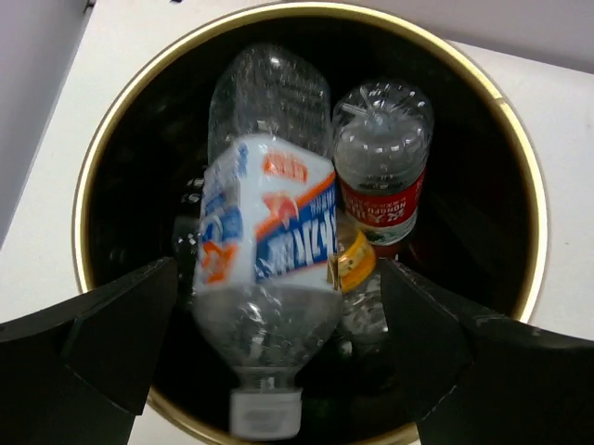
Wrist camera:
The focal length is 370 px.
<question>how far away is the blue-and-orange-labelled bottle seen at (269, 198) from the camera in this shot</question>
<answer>15.4 cm</answer>
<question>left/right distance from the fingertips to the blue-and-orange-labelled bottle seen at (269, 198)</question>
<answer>left 0.3 cm</answer>
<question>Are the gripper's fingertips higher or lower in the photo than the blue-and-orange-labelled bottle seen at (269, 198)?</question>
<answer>lower</answer>
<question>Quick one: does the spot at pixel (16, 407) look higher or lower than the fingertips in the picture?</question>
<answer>lower</answer>
